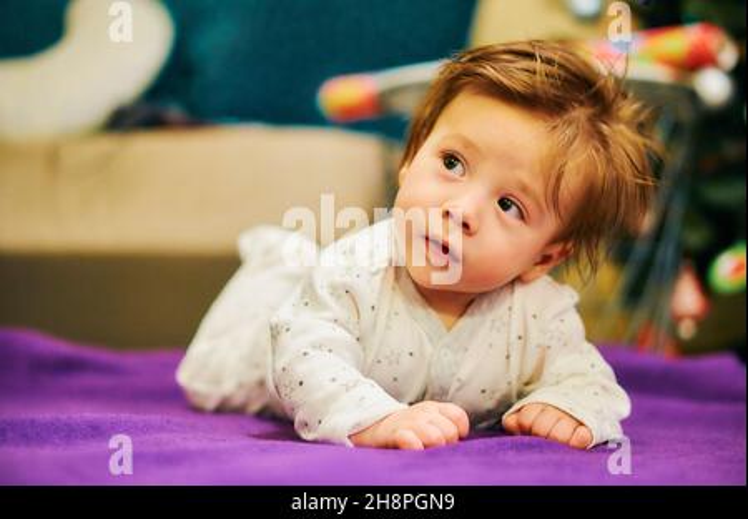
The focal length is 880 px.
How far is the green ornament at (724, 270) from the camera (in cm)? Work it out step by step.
Edge pixels: (738, 241), (738, 293)
Actual span ≈ 7.1 cm
Span in pixels = 293 - 241 = 52 px
Depth = focal length * actual span / span in pixels = 880 * 7.1 / 52 = 120.2 cm
